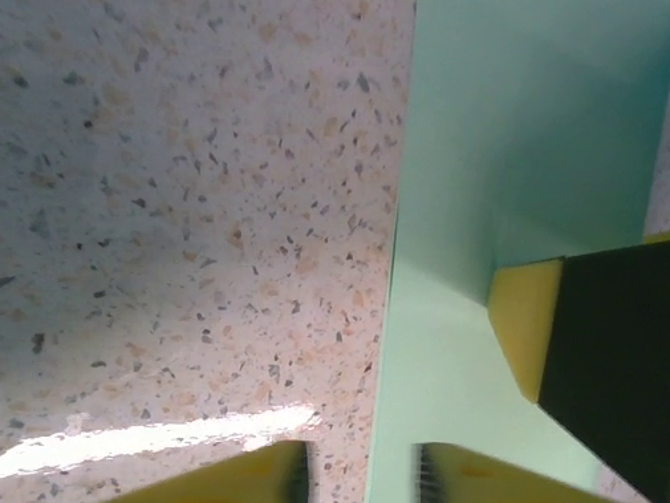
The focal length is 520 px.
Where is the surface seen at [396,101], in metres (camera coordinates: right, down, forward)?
(0.017, -0.041, 0.142)

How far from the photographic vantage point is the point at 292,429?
14.4cm

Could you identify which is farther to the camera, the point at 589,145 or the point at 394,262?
the point at 589,145

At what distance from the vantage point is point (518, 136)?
0.547ft

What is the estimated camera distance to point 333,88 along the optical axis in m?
0.132

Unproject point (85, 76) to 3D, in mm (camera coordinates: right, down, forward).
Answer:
(-49, -34, 105)

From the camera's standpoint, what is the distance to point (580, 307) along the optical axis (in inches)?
4.37

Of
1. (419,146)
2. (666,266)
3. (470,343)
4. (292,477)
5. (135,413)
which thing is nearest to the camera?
(292,477)

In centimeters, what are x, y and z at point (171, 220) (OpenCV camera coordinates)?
(-3.6, -0.7, 11.8)

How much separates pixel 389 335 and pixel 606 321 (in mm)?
65

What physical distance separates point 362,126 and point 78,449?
0.103 m

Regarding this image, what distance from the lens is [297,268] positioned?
0.136 metres

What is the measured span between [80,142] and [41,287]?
0.030 m

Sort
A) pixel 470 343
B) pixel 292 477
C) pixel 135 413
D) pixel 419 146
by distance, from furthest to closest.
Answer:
pixel 470 343 > pixel 419 146 > pixel 135 413 > pixel 292 477

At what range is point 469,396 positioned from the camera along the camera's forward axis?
17.7 cm

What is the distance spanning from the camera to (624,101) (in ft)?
0.631

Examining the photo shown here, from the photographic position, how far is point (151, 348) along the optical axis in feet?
0.394

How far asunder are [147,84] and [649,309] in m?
0.113

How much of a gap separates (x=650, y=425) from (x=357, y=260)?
0.263 feet

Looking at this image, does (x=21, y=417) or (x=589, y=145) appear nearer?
(x=21, y=417)

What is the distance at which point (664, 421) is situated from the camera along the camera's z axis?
3.87 inches

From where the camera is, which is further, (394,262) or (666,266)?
(394,262)

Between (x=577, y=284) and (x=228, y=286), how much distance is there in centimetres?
8.1
